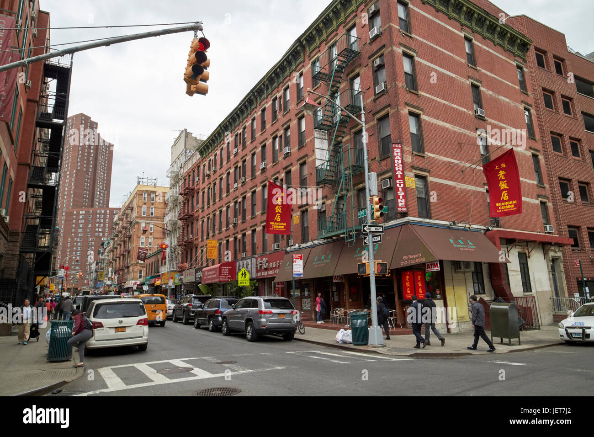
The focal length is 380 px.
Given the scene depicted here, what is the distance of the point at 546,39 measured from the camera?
29.0 metres

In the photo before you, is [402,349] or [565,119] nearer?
[402,349]

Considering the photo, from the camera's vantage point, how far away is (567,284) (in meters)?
24.2

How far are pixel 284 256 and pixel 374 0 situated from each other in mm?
16789

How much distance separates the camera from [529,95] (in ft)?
87.9

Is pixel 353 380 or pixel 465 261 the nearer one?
pixel 353 380

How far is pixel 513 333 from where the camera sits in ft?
43.5

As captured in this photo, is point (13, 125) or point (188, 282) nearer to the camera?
point (13, 125)

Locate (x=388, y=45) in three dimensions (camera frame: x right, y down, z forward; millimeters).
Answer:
(4726, -8967, 19562)

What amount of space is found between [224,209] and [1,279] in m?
22.2

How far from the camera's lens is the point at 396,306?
17797 mm

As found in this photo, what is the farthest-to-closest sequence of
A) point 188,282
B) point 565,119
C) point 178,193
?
1. point 178,193
2. point 188,282
3. point 565,119

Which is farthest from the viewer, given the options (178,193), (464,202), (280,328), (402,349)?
(178,193)

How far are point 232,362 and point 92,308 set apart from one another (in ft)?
18.7

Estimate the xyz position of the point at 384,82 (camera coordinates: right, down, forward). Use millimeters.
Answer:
(4524, -7088, 19609)

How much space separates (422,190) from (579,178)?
16461mm

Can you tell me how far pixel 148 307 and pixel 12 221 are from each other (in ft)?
34.3

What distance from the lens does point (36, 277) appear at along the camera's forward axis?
36188 millimetres

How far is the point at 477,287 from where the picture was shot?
1902 cm

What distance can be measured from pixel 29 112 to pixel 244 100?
16667 mm

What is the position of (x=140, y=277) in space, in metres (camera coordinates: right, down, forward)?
(-29.72, 11.27, 71.88)

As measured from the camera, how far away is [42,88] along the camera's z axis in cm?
2955

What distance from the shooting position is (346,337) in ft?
48.4
